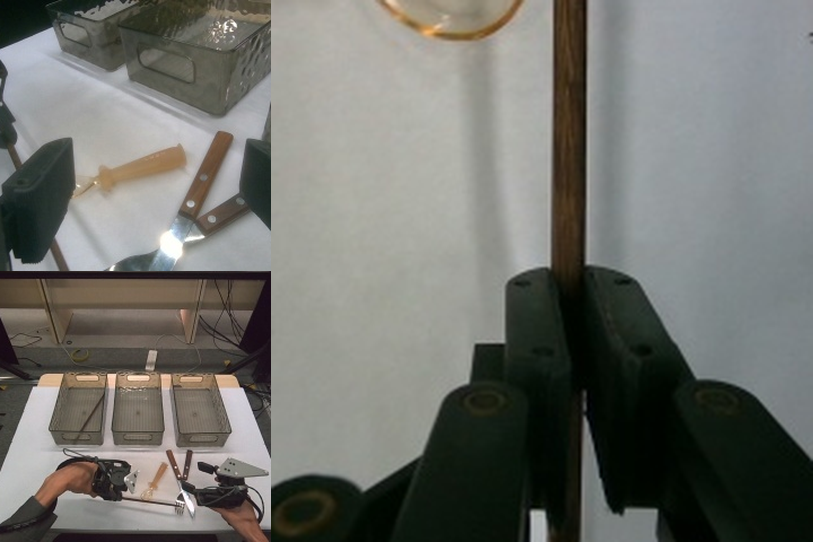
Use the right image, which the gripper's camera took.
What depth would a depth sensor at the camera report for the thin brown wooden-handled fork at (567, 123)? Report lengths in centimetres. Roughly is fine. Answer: 9 cm.
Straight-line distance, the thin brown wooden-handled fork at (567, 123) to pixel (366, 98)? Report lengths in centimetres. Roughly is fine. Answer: 7 cm.
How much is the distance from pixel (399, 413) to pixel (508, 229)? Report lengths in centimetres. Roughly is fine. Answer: 5 cm.
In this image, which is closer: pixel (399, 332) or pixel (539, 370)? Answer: Pixel (539, 370).
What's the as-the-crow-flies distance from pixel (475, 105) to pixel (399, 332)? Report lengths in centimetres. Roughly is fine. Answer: 6 cm.
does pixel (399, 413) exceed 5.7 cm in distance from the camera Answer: Yep.
